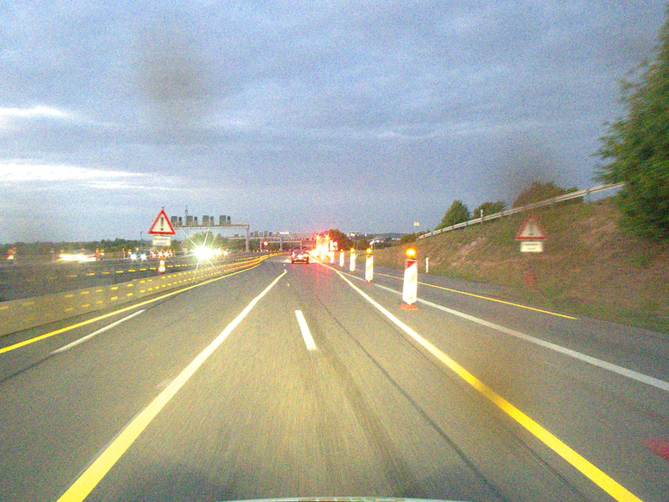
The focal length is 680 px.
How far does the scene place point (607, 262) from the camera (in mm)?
25561

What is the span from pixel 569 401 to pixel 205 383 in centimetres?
388

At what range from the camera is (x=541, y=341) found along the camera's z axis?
11.6m

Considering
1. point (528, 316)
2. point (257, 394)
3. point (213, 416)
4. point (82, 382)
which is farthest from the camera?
point (528, 316)

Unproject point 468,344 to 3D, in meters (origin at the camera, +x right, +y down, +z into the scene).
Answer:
(2.16, 1.43, 10.93)

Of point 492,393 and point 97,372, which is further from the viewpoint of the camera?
point 97,372

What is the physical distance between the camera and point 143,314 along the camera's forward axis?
15265 mm

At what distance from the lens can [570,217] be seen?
36458 millimetres

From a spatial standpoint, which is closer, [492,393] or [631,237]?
[492,393]

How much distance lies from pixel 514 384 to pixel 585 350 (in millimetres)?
3350

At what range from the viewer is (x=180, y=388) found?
24.0 feet

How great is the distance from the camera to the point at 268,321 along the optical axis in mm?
14076

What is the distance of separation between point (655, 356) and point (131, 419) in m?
7.58

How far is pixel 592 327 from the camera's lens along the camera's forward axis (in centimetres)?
1366

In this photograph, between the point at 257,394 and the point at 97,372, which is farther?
the point at 97,372

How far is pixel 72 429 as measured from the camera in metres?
5.59

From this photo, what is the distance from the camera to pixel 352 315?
15427 millimetres

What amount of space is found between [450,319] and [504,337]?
10.1 ft

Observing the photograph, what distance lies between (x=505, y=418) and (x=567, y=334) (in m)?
6.80

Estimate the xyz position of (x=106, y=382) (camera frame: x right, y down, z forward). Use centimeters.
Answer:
(-255, 141, 752)

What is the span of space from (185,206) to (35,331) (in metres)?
15.6

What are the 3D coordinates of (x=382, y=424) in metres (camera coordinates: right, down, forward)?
(0.42, 1.44, 5.91)

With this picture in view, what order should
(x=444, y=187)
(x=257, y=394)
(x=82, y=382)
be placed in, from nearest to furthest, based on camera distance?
(x=257, y=394), (x=82, y=382), (x=444, y=187)
